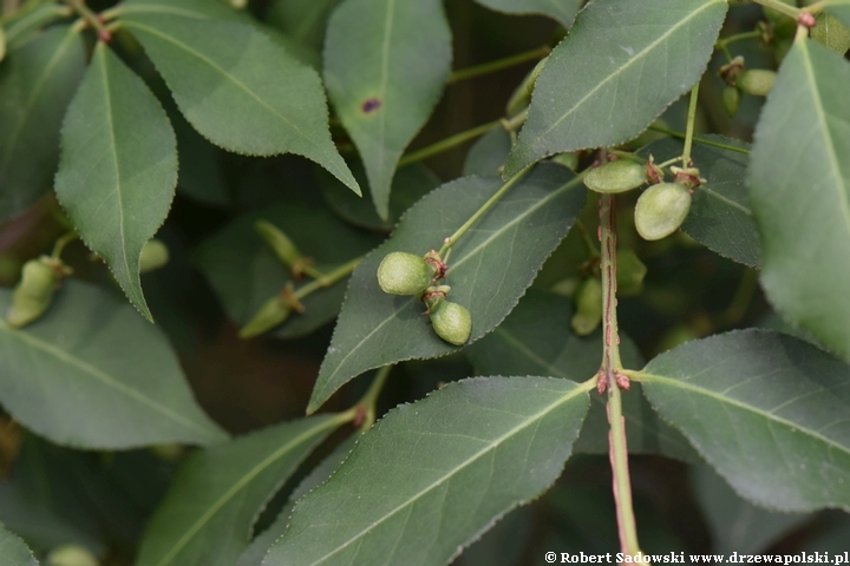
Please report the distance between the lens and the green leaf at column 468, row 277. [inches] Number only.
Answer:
7.4
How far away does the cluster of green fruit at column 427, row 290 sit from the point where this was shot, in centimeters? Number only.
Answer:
18.4
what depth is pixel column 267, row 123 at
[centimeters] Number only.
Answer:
19.2
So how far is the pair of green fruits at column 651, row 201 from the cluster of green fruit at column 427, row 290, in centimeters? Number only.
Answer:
3.6
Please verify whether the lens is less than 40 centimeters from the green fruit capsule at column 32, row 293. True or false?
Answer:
true
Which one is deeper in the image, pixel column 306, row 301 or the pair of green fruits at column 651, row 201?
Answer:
pixel column 306, row 301
